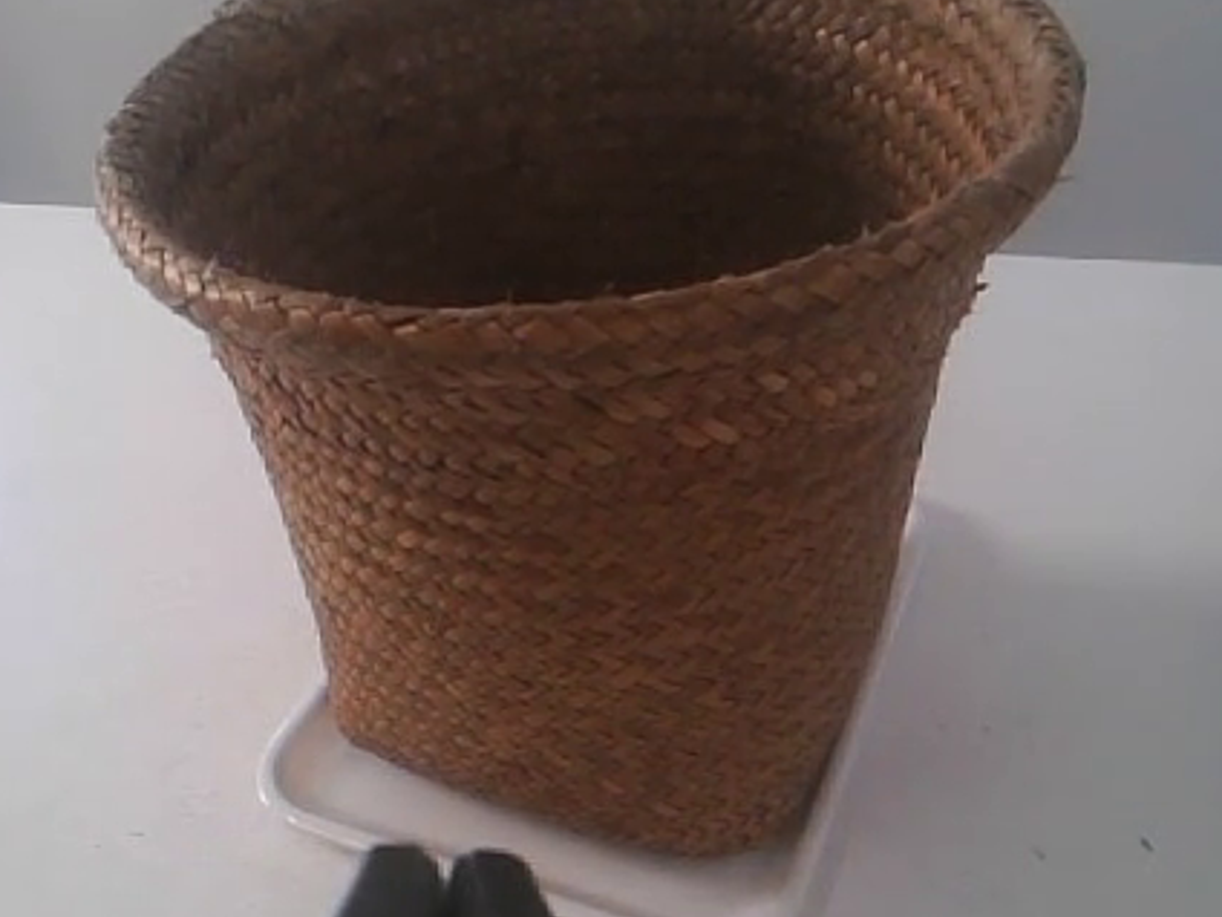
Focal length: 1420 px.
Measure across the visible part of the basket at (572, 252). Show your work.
Physical span ~ 23.5 cm
Edges: (111, 133), (918, 450)
Span in the image = sqrt((918 - 111)**2 + (450 - 133)**2) = 867 px
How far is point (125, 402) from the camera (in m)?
0.747
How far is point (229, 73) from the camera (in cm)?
43.6
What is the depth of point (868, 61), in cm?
44.4
